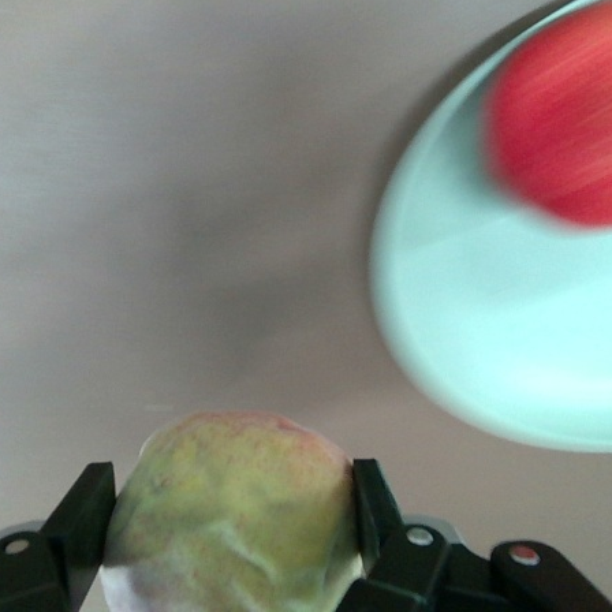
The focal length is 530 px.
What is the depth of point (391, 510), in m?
0.12
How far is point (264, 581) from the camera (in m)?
0.12
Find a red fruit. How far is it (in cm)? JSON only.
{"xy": [594, 112], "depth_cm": 16.6}
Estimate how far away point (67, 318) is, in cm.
32.7
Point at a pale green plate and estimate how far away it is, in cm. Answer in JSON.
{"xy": [552, 332], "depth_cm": 26.7}
